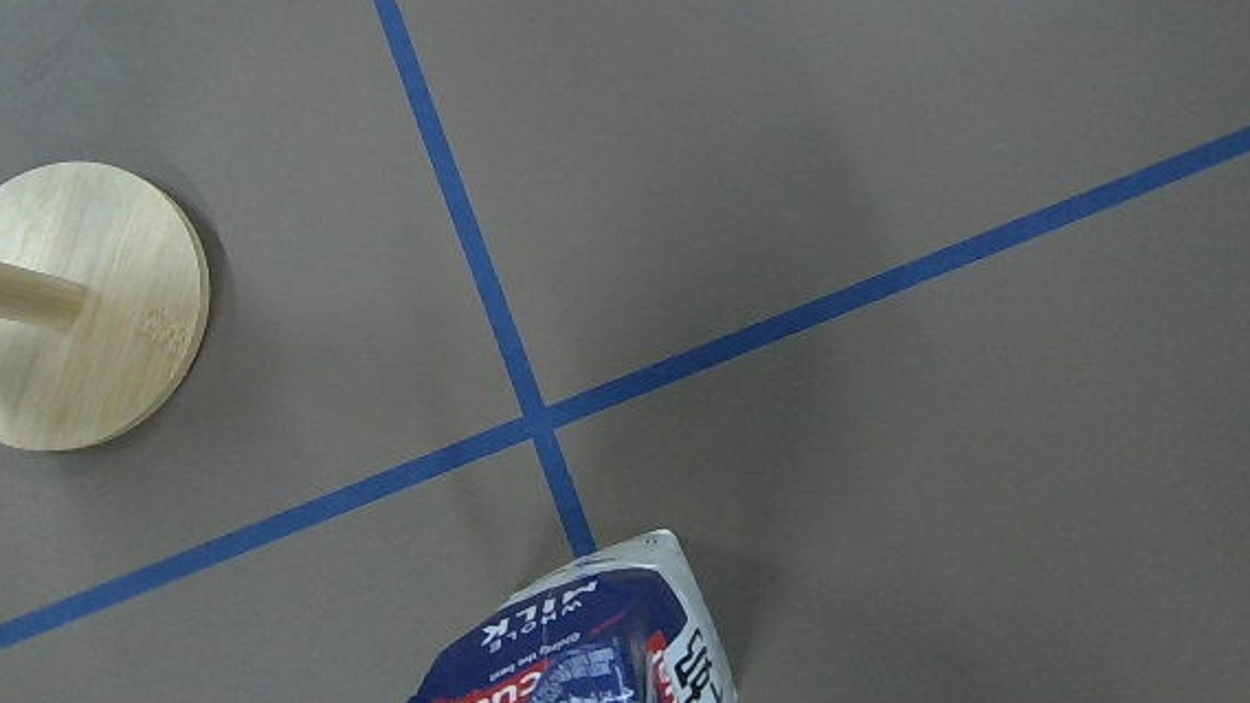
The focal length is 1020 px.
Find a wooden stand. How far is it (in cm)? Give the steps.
Location: (67, 293)
Endpoints: (4, 183), (127, 429)
Span in the image = √((127 − 4)² + (429 − 183)²) = 275 px
True span ≈ 12.7 cm
Depth = focal length × true span ÷ span in the image = 1020 × 12.7 ÷ 275 = 47.1 cm
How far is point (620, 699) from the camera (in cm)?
22.4
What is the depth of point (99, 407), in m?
0.44
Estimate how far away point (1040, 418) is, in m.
0.42
